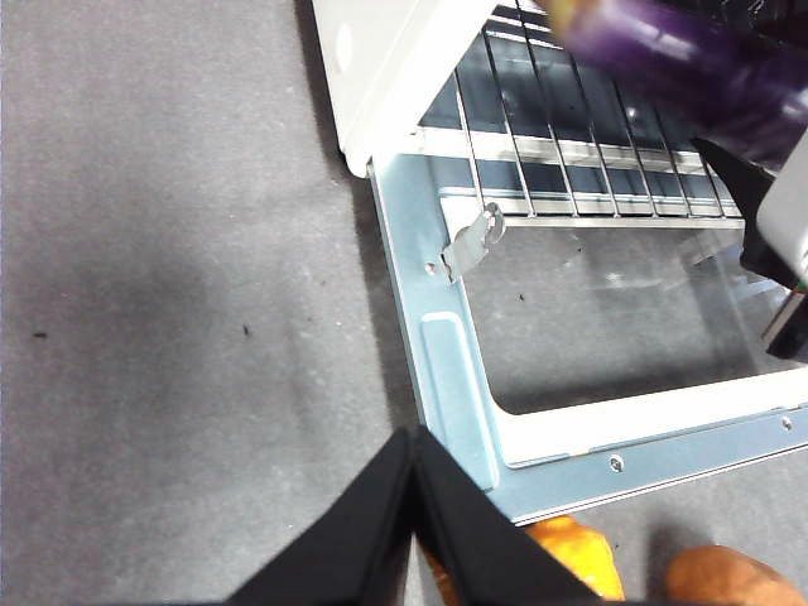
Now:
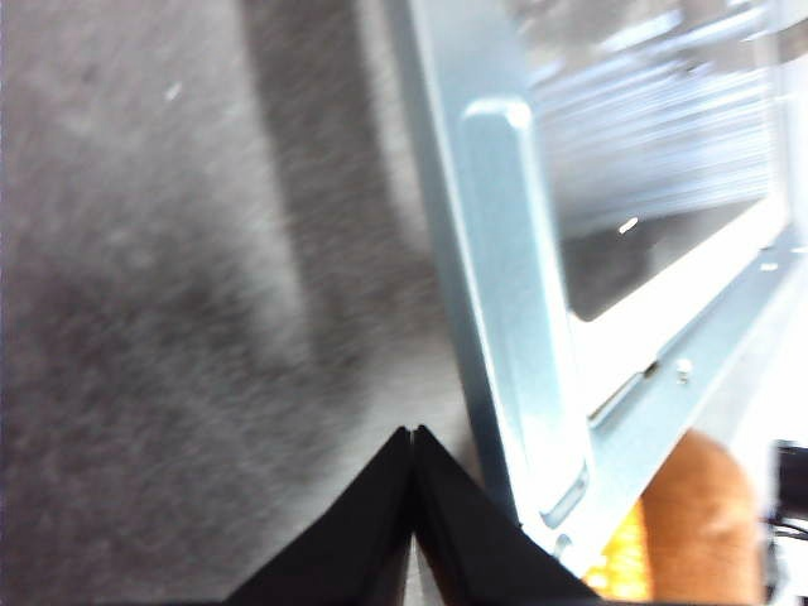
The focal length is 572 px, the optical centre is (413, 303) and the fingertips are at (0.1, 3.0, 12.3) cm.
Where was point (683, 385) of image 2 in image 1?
[616, 472]
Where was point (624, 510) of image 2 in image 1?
[534, 513]
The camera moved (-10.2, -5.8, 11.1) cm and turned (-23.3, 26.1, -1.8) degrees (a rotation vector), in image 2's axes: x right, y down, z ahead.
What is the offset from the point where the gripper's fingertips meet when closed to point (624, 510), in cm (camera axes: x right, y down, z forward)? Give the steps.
In image 1: (534, 513)
Lens distortion: small
With the camera's turn undone = (534, 513) rotated by (23.3, -26.1, 1.8) degrees = (263, 268)
Parallax in x = 263 − 624 = -361 px
Pixels from centre = 263 − 413 = -150 px
Depth = (focal length × move right − pixels from centre × move ahead) / parallax = (572 × (-10.2) − (-150) × 11.1) / (-361) = (-5834.4 − (-1665)) / (-361) = -4169.4 / (-361) = 11.5 cm
Right of the camera = (x − centre x) × depth / focal length = (624 − 413) × 11.5 / 572 = 4.2 cm
Down from the camera = (y − centre y) × depth / focal length = (510 − 303) × 11.5 / 572 = 4.2 cm
Offset = (right, down, depth) − fingertips = (4.2, 4.2, 11.5) − (0.1, 3.0, 12.3) = (4.1, 1.2, -0.8) cm
If I closed now, would that point be between the fingertips? maybe
